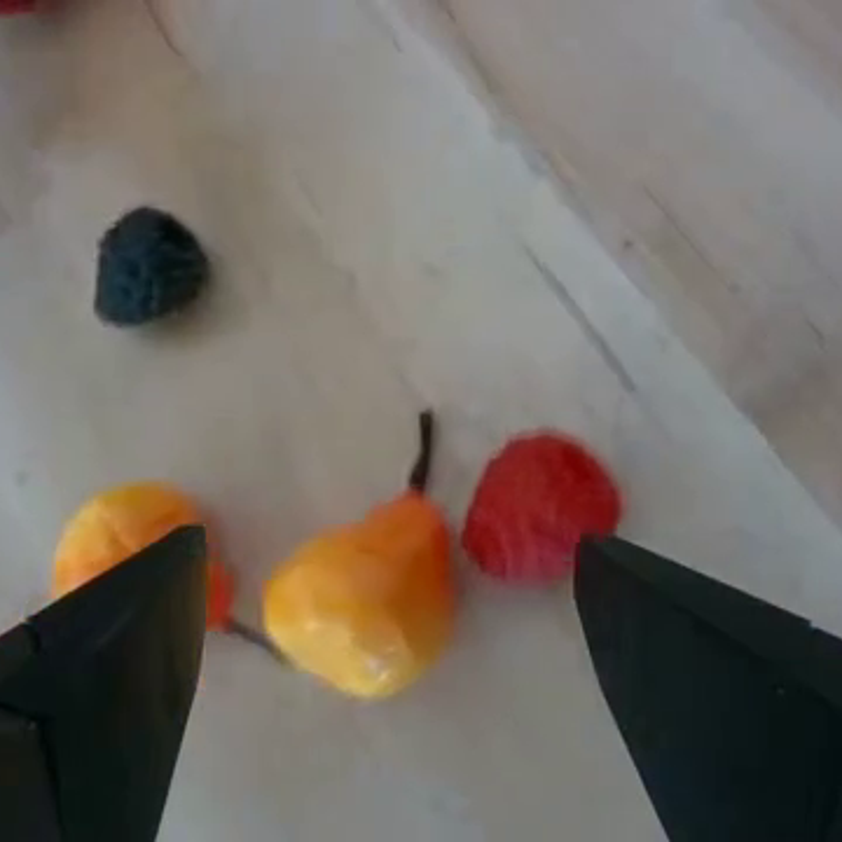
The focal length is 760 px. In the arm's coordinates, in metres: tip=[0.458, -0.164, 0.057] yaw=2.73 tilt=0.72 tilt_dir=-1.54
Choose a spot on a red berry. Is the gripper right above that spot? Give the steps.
Red berry: at (539, 501)
Spot straight below the gripper: (417, 569)
Gap right in the image ≈ 0.019 m
Gap up in the image ≈ 0.009 m
Image right, in the arm's axes = (cos(yaw), sin(yaw)) = (cos(2.73), sin(2.73)) = (-0.916, 0.400)
Image up, in the arm's axes = (-sin(yaw), cos(yaw)) = (-0.400, -0.916)
Move = gap right × image right + gap up × image up = 0.019 × (-0.916, 0.400) + 0.009 × (-0.400, -0.916) = (-0.021, -0.001) m
Goal = tip + move = (0.458, -0.164) + (-0.021, -0.001) = (0.437, -0.165) m
Length of the move = √((-0.021)² + (-0.001)²) = 0.021 m
Lined up (within 0.02 m)? 0.021 ≥ 0.02, so no
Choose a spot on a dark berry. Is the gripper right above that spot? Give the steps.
Dark berry: at (146, 265)
Spot straight below the gripper: (417, 569)
Gap right in the image ≈ -0.054 m
Gap up in the image ≈ 0.063 m
Image right, in the arm's axes = (cos(yaw), sin(yaw)) = (cos(2.73), sin(2.73)) = (-0.916, 0.400)
Image up, in the arm's axes = (-sin(yaw), cos(yaw)) = (-0.400, -0.916)
Move = gap right × image right + gap up × image up = -0.054 × (-0.916, 0.400) + 0.063 × (-0.400, -0.916) = (0.024, -0.079) m
Goal = tip + move = (0.458, -0.164) + (0.024, -0.079) = (0.482, -0.243) m
Length of the move = √(0.024² + (-0.079)²) = 0.083 m
Lined up (within 0.02 m)? 0.083 ≥ 0.02, so no
